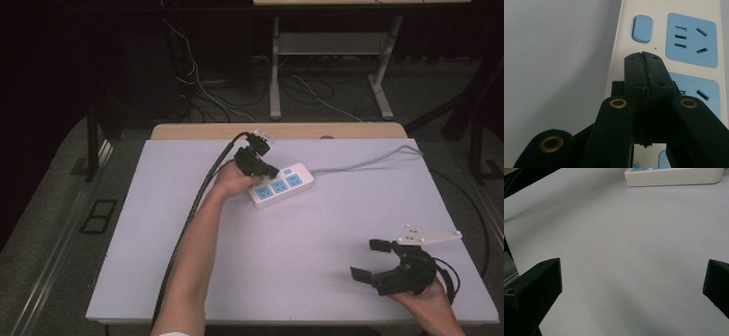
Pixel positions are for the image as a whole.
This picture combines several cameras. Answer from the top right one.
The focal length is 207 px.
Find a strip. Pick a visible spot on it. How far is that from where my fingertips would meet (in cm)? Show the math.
Where the fingertips would meet: at (639, 70), depth ≈ 11.4 cm
Strip: at (677, 4), depth ≈ 14.0 cm
Forward = object depth - fingertip depth = 14.0 - 11.4 = 2.6 cm
Right of the fingertips ≈ 2.8 cm
Down from the fingertips ≈ -4.3 cm
Total distance = sqrt(forward^2 + right^2 + down^2) = sqrt(2.6^2 + 2.8^2 + (-4.3)^2) = 5.8 cm
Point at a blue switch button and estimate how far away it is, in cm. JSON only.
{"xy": [642, 28], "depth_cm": 12.7}
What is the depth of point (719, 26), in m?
0.140
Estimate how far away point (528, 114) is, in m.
0.127
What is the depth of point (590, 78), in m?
0.141
